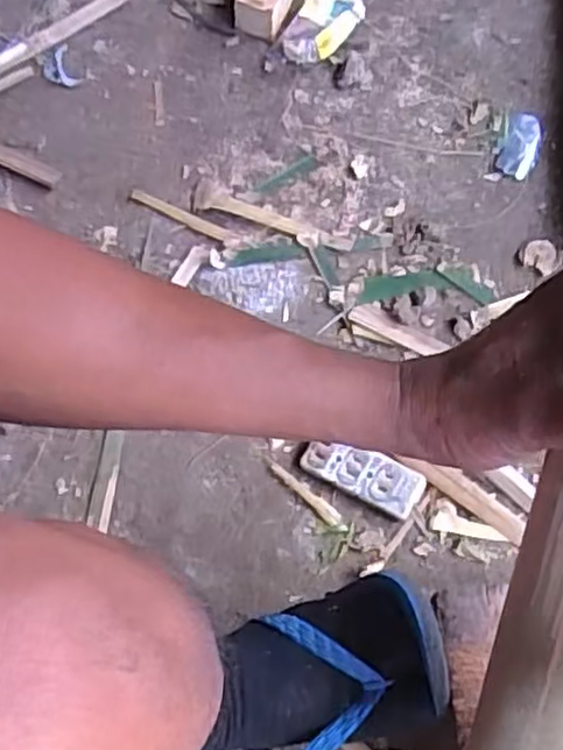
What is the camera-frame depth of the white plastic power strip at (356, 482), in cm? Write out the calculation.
Opposite edges: (306, 445), (419, 501)
Physical size across the line of sight: about 10.8 cm
Apparent size = sqrt((419 - 306)^2 + (501 - 445)^2) = 126 px
Focal length: about 770 px
Distance = focal length * physical size / apparent size = 770 * 10.8 / 126 = 66.0 cm
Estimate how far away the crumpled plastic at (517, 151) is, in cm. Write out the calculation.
Opposite edges: (530, 113), (508, 178)
Physical size across the line of sight: about 7.2 cm
Apparent size = sqrt((530 - 508)^2 + (178 - 113)^2) = 69 px
Distance = focal length * physical size / apparent size = 770 * 7.2 / 69 = 80.3 cm
